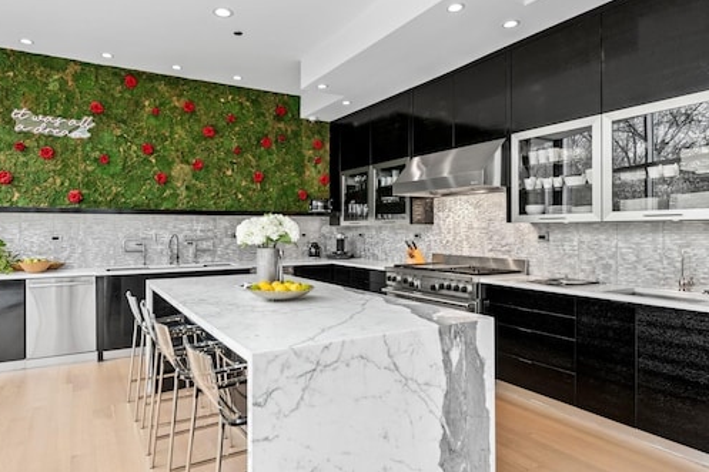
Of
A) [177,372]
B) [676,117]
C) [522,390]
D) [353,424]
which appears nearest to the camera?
[353,424]

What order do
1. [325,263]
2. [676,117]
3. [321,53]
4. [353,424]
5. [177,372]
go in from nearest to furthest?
[353,424]
[177,372]
[676,117]
[321,53]
[325,263]

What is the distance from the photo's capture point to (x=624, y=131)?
10.4ft

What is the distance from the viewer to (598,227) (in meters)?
3.65

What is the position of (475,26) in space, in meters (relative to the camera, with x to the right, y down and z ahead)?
(0.86, -1.51, 3.45)

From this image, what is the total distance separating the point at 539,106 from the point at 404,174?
1.53 m

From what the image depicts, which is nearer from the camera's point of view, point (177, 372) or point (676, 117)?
point (177, 372)

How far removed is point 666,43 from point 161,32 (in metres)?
3.81

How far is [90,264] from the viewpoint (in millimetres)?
4879

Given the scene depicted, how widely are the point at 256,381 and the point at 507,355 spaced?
8.60 feet

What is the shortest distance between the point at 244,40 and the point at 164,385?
3.12 meters

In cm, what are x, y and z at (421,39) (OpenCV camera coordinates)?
(50, -151, 363)

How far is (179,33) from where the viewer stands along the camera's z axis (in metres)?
4.11

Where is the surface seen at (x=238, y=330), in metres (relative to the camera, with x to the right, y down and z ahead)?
(-0.46, 0.37, 1.85)

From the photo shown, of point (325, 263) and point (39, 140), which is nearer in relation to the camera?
point (39, 140)

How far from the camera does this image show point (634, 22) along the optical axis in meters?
3.09

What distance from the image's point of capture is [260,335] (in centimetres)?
176

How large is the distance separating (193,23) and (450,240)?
316 centimetres

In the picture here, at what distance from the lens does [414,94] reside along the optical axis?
487 cm

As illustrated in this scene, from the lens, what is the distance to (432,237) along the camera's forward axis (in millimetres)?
5165

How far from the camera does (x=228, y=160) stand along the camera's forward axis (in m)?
5.75

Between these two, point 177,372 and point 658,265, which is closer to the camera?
point 177,372

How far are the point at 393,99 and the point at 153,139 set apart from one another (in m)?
2.75
